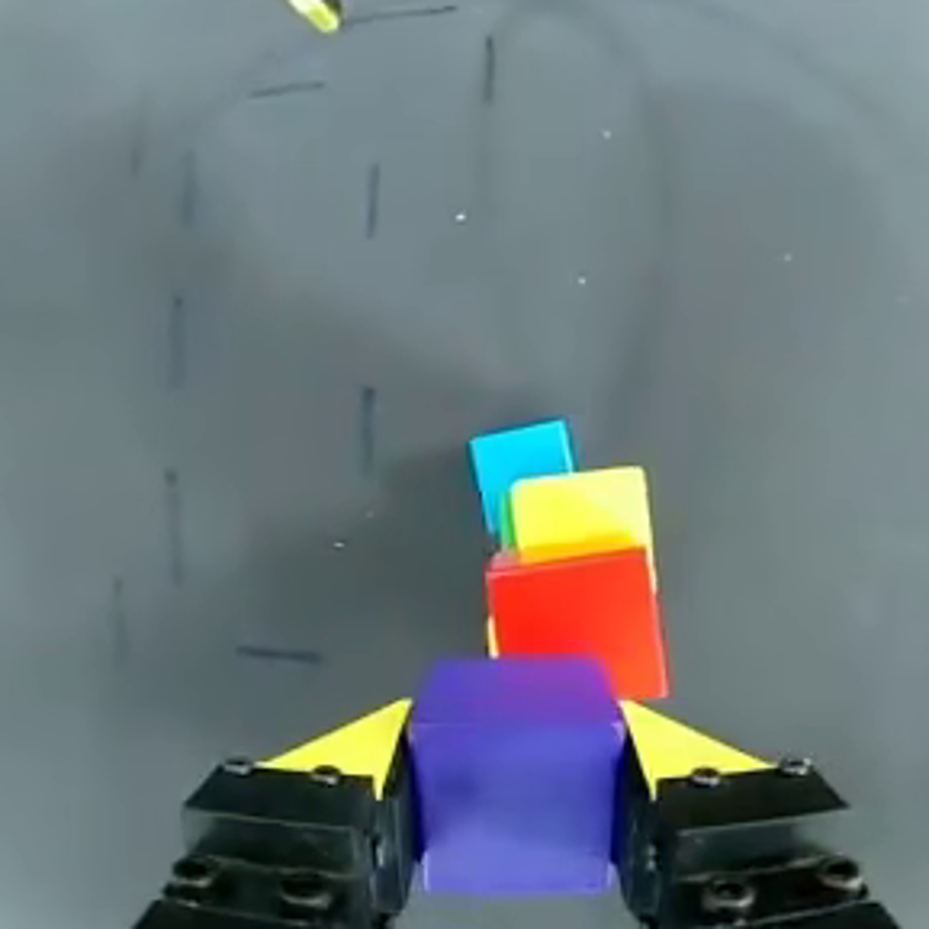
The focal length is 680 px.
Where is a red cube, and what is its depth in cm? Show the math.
Location: (586, 602)
Edge pixels: (497, 630), (658, 623)
Apparent span = √((658 - 497)² + (630 - 623)²) = 161 px
True span ≈ 3.0 cm
Distance = focal length × true span / apparent span = 680 × 3.0 / 161 = 12.7 cm
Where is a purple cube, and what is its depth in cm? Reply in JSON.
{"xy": [515, 737], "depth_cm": 8.4}
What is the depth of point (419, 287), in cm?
24.4
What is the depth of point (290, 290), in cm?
24.7
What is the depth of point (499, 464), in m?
0.21
